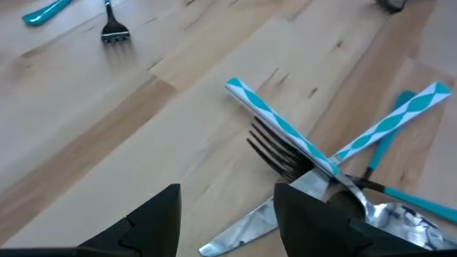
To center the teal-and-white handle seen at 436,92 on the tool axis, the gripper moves 17.1 centimeters right and 2.7 centimeters up.
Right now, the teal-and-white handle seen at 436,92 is 20.6 centimeters from the gripper tips.
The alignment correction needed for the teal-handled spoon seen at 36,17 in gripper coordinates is 17.0 centimeters left and 8.9 centimeters up.
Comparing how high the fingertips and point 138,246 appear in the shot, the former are higher.
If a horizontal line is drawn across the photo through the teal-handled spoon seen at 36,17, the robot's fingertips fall below it.
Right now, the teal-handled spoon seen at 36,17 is 26.3 centimeters from the gripper tips.
